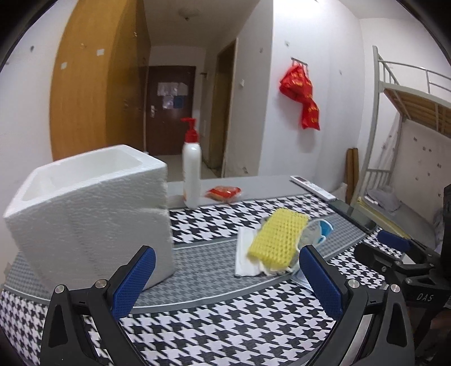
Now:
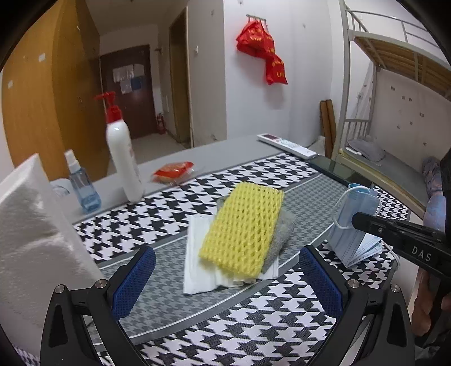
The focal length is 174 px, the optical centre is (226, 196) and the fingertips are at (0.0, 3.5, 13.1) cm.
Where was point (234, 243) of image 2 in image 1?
[274, 244]
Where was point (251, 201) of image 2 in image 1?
[286, 220]
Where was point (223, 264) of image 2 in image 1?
[265, 257]
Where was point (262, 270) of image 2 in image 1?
[290, 265]
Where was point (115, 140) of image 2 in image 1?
[192, 157]
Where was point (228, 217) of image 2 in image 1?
[270, 229]
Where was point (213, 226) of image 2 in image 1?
[259, 234]
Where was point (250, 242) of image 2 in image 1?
[284, 245]
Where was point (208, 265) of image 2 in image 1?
[253, 259]
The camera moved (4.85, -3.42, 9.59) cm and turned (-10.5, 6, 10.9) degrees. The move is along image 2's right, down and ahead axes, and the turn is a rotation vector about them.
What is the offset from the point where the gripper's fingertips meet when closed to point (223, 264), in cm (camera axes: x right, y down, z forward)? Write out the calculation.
In image 1: (265, 257)
Lens distortion: small
With the camera's turn undone = (265, 257) rotated by (10.5, -6, -10.9) degrees = (252, 216)
Shift in y = 216 − 264 = -48 px
Pixels from centre = 216 − 196 = 20 px
Depth = (focal length × move down − pixels from centre × move ahead) / shift = (174 × (-3.42) − 20 × 9.59) / (-48) = (-595.08 − 191.8) / (-48) = -786.88 / (-48) = 16.4 cm
Right of the camera ≈ -0.3 cm
Down from the camera ≈ 6.9 cm
Offset = (right, down, depth) − fingertips = (-0.3, 6.9, 16.4) − (0.0, 3.5, 13.1) = (-0.3, 3.4, 3.3) cm
Between the fingers? no
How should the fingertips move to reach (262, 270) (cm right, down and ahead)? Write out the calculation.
In image 1: (290, 265)
Lens distortion: too large to triangulate
Estimated depth ≈ 17.4 cm
Right of the camera ≈ 3.9 cm
Down from the camera ≈ 8.1 cm
Offset = (right, down, depth) − fingertips = (3.9, 8.1, 17.4) − (0.0, 3.5, 13.1) = (3.9, 4.6, 4.3) cm
Between the fingers? no
